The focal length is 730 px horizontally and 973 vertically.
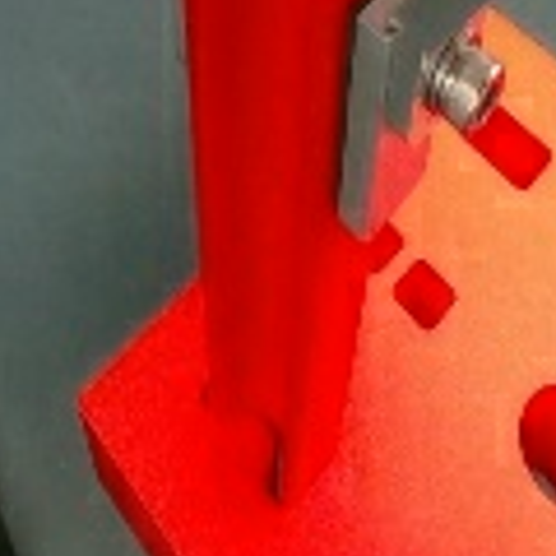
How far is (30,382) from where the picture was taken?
0.29m

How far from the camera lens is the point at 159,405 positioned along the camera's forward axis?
0.24m

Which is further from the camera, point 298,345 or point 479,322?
point 479,322

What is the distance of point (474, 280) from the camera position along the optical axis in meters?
0.27

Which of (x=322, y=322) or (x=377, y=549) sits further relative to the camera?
(x=377, y=549)

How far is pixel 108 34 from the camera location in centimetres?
38.2

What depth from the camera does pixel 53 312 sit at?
0.31 meters

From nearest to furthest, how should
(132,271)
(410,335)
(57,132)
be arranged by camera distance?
(410,335) < (132,271) < (57,132)

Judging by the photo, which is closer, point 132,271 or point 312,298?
point 312,298

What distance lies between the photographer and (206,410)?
23.9cm

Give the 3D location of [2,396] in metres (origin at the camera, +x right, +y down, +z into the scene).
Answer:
(-0.112, 0.036, 0.292)

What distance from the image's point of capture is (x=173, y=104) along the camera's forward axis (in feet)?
1.20

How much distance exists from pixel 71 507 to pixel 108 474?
3.0cm

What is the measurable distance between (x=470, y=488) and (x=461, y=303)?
0.05 meters

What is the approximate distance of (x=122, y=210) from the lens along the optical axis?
13.16 inches

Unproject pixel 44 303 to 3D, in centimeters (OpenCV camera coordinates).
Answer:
(-10.1, 0.8, 31.1)

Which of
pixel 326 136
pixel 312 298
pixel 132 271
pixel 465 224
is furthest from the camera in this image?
pixel 132 271

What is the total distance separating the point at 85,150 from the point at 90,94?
2.8 centimetres

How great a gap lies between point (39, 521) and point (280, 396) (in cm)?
12.0

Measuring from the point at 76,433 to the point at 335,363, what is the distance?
13.2cm

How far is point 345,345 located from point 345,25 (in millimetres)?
95

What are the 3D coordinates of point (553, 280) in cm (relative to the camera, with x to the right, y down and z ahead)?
(10.2, 0.1, 27.1)

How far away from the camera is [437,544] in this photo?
0.23 meters
